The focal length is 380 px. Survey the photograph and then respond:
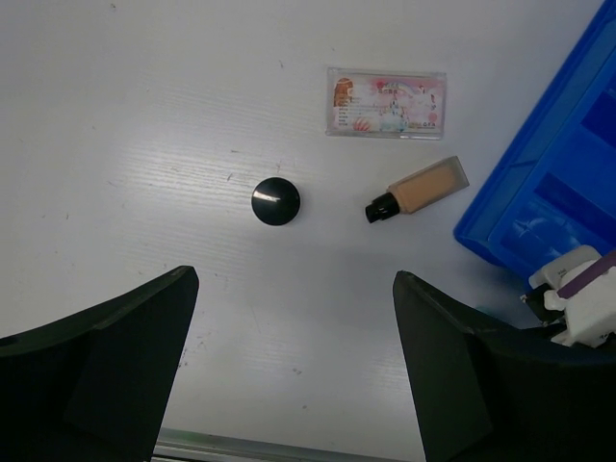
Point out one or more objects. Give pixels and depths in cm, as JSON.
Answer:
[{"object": "pinkish flat packet", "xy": [385, 102], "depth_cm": 37.3}, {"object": "black round pot", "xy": [274, 201], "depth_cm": 34.8}]

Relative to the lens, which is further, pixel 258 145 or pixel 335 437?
pixel 335 437

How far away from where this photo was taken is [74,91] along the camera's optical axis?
36.4 centimetres

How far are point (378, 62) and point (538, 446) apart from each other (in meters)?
0.37

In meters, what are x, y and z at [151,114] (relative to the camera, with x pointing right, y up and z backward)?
(-0.153, 0.118, -0.368)

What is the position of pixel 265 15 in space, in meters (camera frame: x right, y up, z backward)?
(-0.042, 0.212, -0.364)

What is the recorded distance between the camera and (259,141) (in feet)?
1.23

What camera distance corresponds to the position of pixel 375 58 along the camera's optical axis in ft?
1.22

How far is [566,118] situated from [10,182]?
51.0 centimetres

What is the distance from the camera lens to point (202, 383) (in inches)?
15.49

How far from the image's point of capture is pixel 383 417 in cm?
40.4

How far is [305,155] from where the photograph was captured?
1.236 feet

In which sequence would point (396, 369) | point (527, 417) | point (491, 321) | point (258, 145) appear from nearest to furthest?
1. point (527, 417)
2. point (491, 321)
3. point (258, 145)
4. point (396, 369)

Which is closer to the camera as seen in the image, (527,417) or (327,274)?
(527,417)

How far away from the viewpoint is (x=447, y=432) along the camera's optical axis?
3.72 inches

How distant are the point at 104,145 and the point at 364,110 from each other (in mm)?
259

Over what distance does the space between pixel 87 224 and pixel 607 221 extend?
20.50 inches

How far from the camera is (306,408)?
0.40 m
